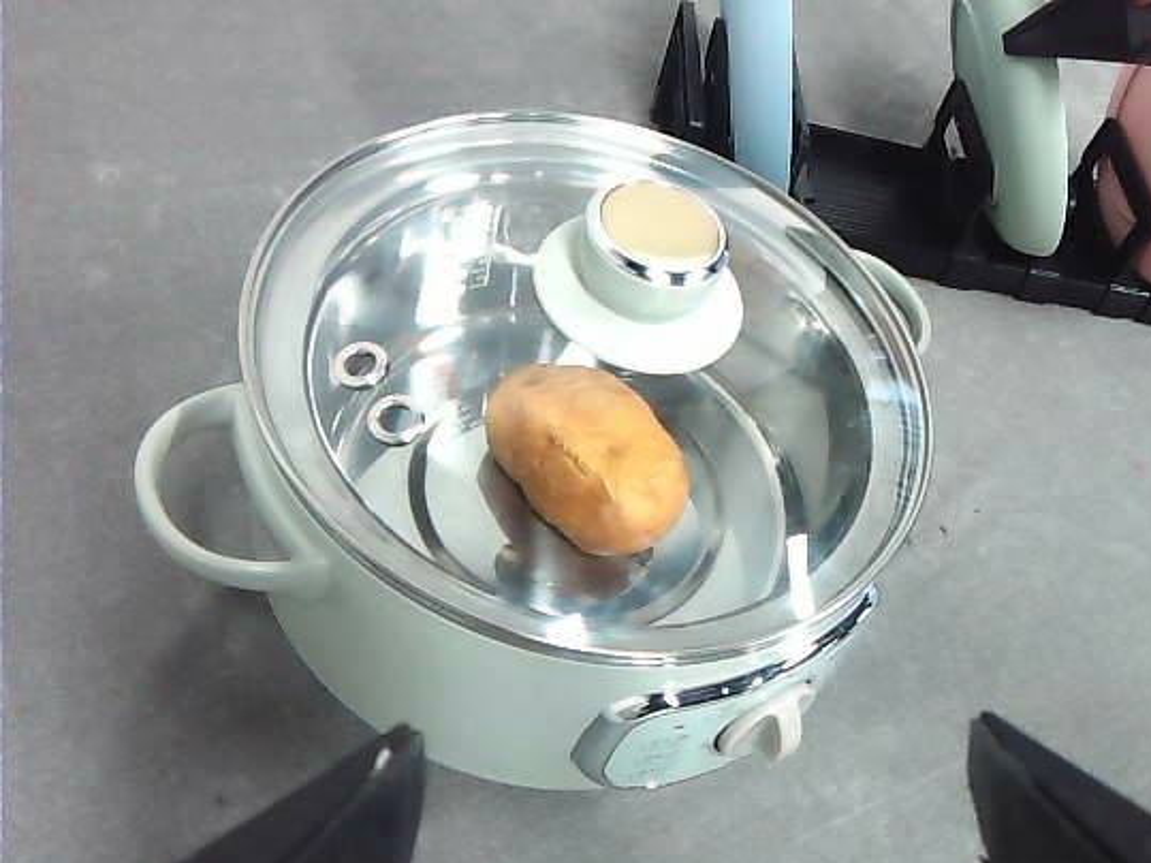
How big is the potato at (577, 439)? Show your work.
Real size ~ 8.9 cm
Opposite edges: (522, 369), (657, 539)
Size in pixels = sqrt((657 - 522)**2 + (539 - 369)**2) = 217 px
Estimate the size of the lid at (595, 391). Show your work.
Real size ~ 23.9 cm
Opposite edges: (253, 260), (912, 514)
Size in pixels = sqrt((912 - 253)**2 + (514 - 260)**2) = 706 px
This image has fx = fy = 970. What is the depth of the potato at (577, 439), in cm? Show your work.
Depth = focal length * real size / size in pixels = 970 * 8.9 / 217 = 39.8 cm
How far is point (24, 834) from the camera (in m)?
0.337
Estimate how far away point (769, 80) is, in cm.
48.7
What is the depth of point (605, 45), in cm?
69.3
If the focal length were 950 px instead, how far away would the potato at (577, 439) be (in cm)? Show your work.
Depth = focal length * real size / size in pixels = 950 * 8.9 / 217 = 39.0 cm
